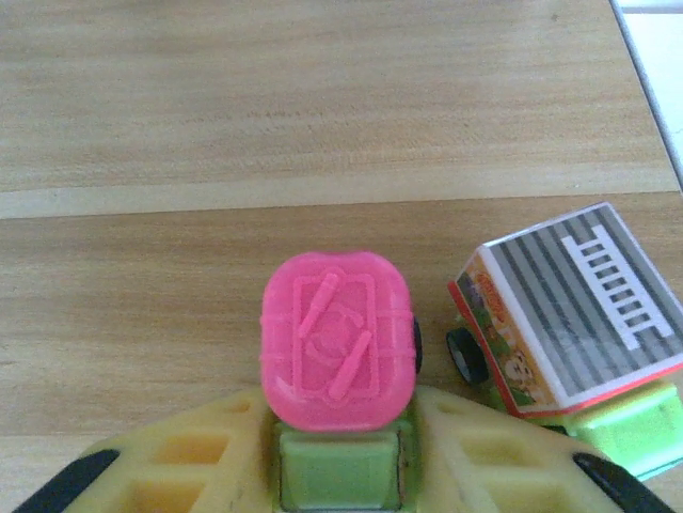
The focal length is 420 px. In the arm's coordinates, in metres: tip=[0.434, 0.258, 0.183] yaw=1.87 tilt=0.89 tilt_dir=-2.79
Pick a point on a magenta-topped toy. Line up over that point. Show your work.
Magenta-topped toy: pixel (336, 340)
Spot straight below the gripper: (345, 406)
Gap right in the image: about 0.000 m
Gap up in the image: about 0.007 m
Image right, in the arm's axes = (cos(yaw), sin(yaw)) = (cos(1.87), sin(1.87)) = (-0.295, 0.956)
Image up, in the arm's axes = (-sin(yaw), cos(yaw)) = (-0.956, -0.295)
Move = gap right * image right + gap up * image up = 0.000 * (-0.295, 0.956) + 0.007 * (-0.956, -0.295) = (-0.007, -0.002) m
Goal = tip + move = (0.434, 0.258) + (-0.007, -0.002) = (0.427, 0.256) m
Length of the move = sqrt((-0.007)^2 + (-0.002)^2) = 0.007 m
Lined up to begin with (within 0.02 m)? 0.007 < 0.02, so yes
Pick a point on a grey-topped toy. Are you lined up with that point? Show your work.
Grey-topped toy: pixel (571, 310)
Spot straight below the gripper: (345, 406)
Gap right in the image: about 0.038 m
Gap up in the image: about 0.012 m
Image right, in the arm's axes = (cos(yaw), sin(yaw)) = (cos(1.87), sin(1.87)) = (-0.295, 0.956)
Image up, in the arm's axes = (-sin(yaw), cos(yaw)) = (-0.956, -0.295)
Move = gap right * image right + gap up * image up = 0.038 * (-0.295, 0.956) + 0.012 * (-0.956, -0.295) = (-0.023, 0.033) m
Goal = tip + move = (0.434, 0.258) + (-0.023, 0.033) = (0.411, 0.291) m
Length of the move = sqrt((-0.023)^2 + 0.033^2) = 0.040 m
Lined up (within 0.02 m)? 0.040 >= 0.02, so no
